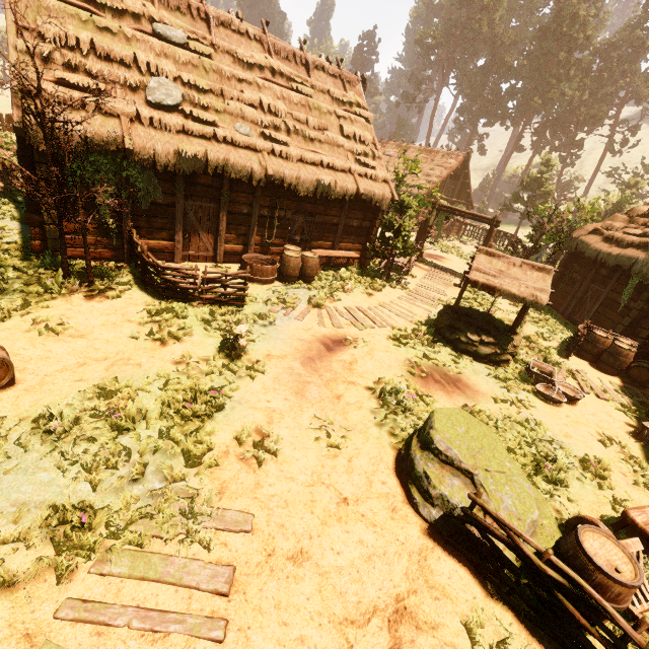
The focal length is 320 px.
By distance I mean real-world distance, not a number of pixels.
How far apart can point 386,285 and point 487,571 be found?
36.7 feet

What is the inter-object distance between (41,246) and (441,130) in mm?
82398

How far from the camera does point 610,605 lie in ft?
11.4

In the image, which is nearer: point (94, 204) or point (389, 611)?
point (389, 611)

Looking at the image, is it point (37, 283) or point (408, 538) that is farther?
point (37, 283)

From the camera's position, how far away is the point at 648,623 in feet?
10.00

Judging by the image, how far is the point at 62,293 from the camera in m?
7.74

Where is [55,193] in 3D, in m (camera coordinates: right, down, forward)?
(-6.04, -2.95, 7.28)

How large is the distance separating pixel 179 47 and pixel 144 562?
13371 millimetres

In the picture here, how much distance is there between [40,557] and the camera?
328 centimetres

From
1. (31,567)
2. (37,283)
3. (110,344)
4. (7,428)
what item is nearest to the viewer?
(31,567)

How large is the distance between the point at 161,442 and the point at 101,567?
5.23 ft

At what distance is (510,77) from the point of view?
160 feet

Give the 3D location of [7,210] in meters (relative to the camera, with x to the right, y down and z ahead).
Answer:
(-10.73, -3.86, 10.98)

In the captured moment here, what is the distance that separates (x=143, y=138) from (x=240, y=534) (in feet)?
31.8

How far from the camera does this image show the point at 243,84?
1118cm

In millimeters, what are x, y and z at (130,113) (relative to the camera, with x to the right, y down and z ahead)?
(-5110, -5564, 8539)

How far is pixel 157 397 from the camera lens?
5449 mm

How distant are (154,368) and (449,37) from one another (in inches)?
2749

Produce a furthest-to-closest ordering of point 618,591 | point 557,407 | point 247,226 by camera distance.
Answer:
point 247,226, point 557,407, point 618,591

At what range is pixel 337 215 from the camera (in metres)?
13.7

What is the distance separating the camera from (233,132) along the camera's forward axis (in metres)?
10.4
